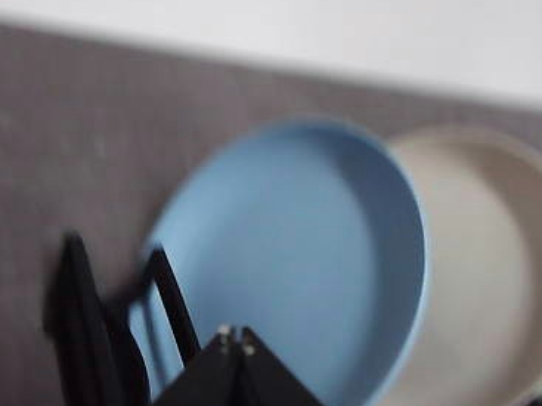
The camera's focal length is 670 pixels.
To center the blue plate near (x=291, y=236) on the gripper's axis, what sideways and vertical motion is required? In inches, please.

1.3 to the right, 3.2 down

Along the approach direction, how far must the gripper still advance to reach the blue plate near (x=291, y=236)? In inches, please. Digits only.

10.5

